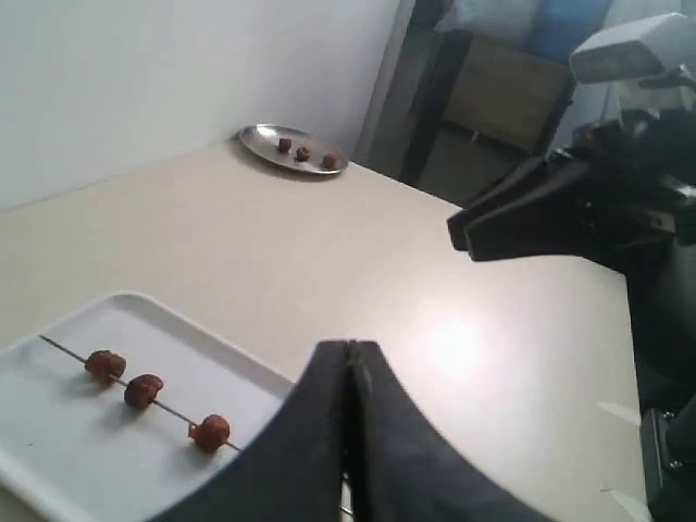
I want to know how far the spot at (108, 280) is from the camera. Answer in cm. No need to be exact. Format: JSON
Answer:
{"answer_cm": 54}
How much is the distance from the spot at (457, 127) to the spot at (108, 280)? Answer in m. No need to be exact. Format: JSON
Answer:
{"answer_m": 3.44}
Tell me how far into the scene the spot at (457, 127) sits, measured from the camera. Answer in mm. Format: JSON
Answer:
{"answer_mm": 3732}
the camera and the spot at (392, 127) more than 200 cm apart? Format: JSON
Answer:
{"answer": true}
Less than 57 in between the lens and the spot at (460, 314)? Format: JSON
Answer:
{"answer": true}
